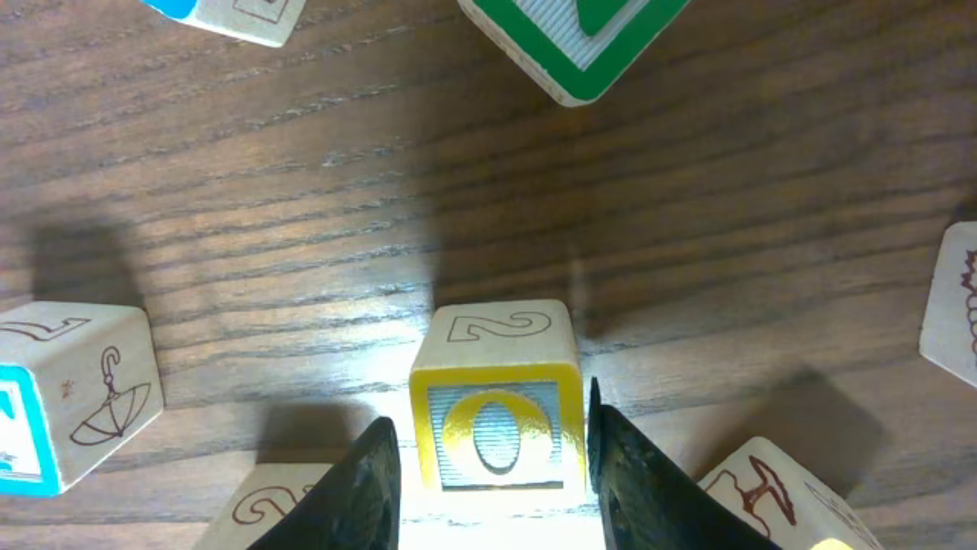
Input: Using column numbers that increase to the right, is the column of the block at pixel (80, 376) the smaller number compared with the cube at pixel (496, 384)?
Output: Yes.
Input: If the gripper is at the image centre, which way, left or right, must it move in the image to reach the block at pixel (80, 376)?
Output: Left.
